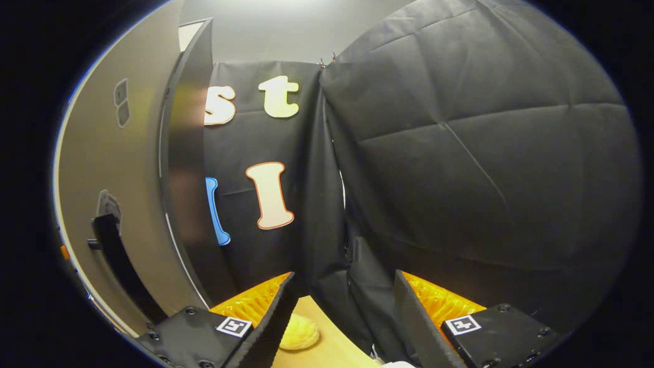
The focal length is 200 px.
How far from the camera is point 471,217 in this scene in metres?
0.372

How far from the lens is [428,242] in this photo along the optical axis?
1.662ft

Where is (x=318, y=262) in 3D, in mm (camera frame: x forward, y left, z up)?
(891, 48, -424)

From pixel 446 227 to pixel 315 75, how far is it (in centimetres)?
105.8

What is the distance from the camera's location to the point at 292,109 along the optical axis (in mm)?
916

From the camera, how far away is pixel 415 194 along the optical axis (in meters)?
0.531

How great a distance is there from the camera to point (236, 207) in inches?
29.75

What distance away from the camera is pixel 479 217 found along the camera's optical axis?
1.152 ft

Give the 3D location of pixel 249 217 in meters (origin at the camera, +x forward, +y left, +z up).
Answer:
(0.780, 0.322, -0.152)

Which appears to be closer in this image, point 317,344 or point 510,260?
point 510,260

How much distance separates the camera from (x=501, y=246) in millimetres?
297

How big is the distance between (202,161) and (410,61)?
71.3 cm

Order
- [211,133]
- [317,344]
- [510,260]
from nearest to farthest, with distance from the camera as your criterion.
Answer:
1. [510,260]
2. [317,344]
3. [211,133]

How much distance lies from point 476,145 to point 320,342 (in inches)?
31.47

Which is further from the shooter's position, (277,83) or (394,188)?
(277,83)

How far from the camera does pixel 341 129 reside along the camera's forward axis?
0.860m

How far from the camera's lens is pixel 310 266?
2.921 ft

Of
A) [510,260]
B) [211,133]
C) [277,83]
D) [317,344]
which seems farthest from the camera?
[277,83]

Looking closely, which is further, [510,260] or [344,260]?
[344,260]

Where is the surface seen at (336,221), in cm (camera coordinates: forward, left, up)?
(91.8, -4.2, -19.9)

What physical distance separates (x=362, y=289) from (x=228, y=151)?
0.925 metres

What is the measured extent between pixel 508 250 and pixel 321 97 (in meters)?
1.077

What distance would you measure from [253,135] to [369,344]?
4.448ft
